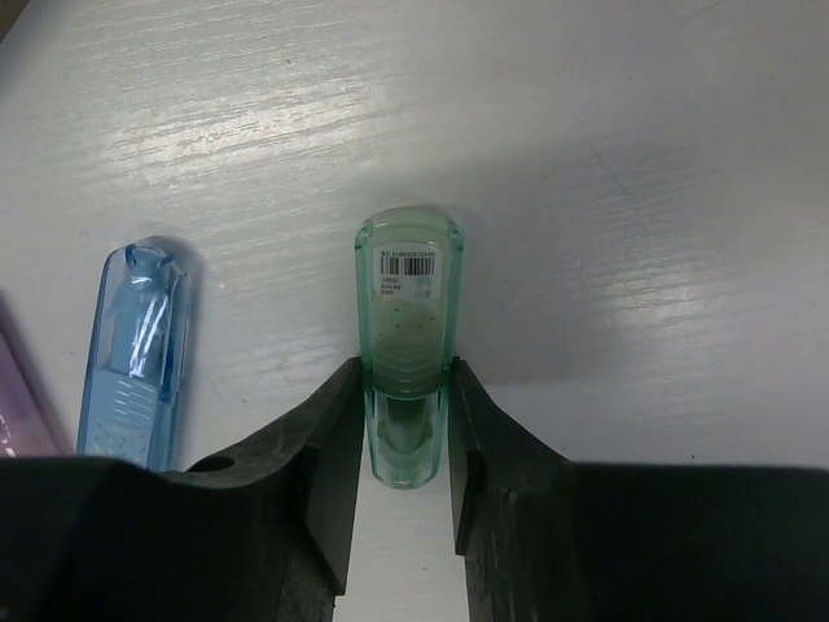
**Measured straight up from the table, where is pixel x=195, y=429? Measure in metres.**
Its height is 0.000 m.

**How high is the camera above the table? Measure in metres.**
It's 0.130 m up.

